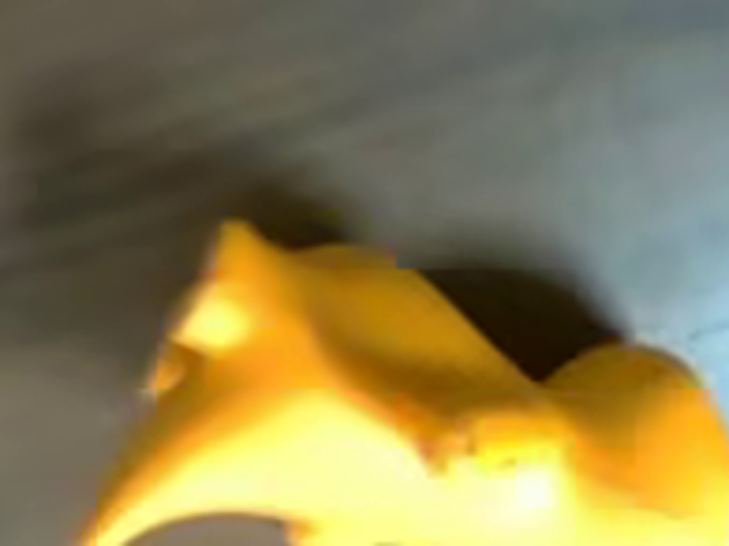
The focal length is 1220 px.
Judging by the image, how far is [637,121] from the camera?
292mm

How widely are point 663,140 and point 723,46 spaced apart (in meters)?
0.026

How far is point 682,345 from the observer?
1.015ft

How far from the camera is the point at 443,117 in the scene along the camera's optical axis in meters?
0.286

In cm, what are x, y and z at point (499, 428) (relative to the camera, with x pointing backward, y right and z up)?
(-23.1, 2.6, -3.0)

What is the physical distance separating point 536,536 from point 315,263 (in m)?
0.072

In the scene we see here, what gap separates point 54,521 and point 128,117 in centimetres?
10.3

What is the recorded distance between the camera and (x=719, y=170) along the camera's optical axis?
11.71 inches

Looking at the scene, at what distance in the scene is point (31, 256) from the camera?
28.3cm

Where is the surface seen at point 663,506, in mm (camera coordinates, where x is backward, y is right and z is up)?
(-254, 64, -50)

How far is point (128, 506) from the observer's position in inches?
9.60

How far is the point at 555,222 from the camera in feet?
0.972

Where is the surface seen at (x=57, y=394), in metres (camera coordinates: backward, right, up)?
(-0.292, -0.074, -0.030)

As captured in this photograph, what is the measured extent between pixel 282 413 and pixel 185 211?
69mm

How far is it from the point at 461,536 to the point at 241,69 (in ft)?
0.376

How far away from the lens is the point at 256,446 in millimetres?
237

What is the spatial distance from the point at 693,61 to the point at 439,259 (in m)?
0.076

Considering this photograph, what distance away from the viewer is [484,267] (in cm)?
29.7
